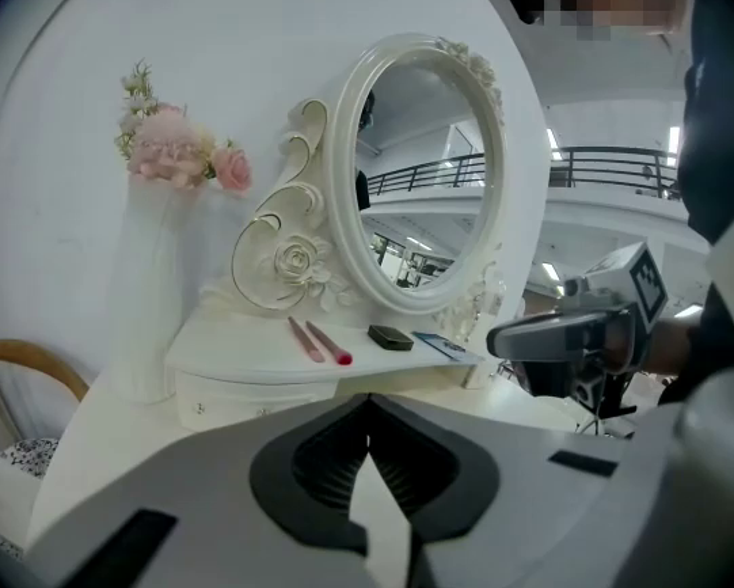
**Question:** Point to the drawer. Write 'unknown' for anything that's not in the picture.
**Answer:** 228,405

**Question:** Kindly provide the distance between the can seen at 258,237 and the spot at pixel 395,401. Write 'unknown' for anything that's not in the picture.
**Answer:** unknown

